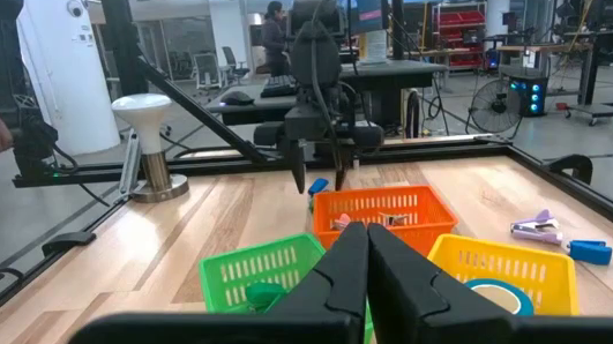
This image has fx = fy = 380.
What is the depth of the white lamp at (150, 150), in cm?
63.8
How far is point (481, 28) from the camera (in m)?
4.039
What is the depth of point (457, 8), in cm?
403.5
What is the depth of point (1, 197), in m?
2.769
